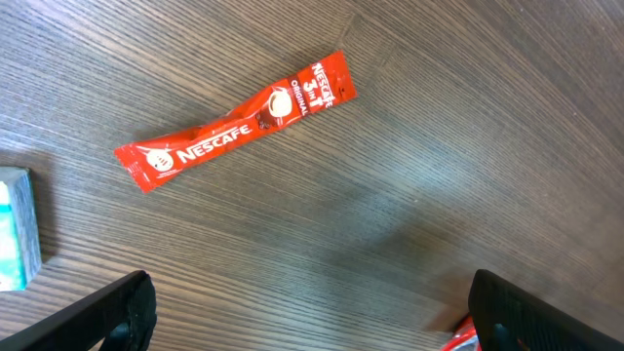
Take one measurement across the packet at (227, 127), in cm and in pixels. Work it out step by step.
Actual size ≈ 15.4 cm
Endpoints: (129, 171), (349, 74)
Size in pixels = √((349 - 129)² + (171 - 74)²) = 240 px
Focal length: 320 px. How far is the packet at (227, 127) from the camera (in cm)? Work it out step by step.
Depth = focal length · actual size / size in pixels = 320 · 15.4 / 240 = 20.5 cm
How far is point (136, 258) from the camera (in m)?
0.231
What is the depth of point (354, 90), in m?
0.221
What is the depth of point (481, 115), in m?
0.263
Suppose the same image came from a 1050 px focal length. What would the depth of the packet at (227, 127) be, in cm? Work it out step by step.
Depth = focal length · actual size / size in pixels = 1050 · 15.4 / 240 = 67.4 cm
